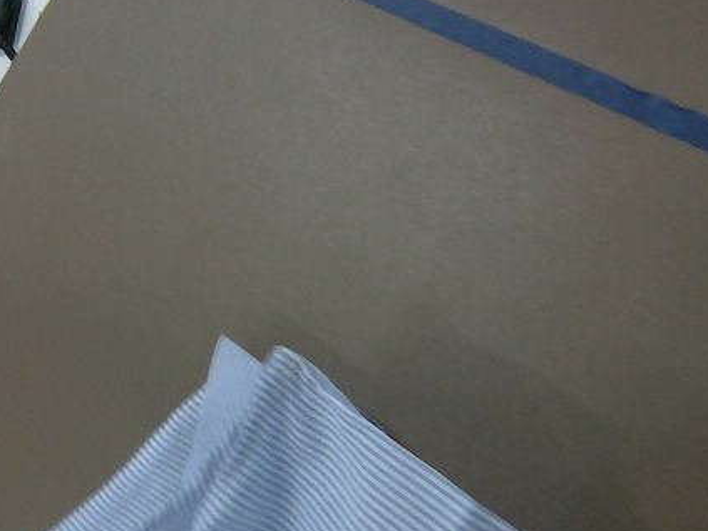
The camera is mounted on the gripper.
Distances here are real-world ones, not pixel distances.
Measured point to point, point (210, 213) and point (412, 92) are 9.2 cm apart.
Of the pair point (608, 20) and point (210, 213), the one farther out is point (210, 213).
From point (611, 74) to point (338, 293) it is 11.6 cm.
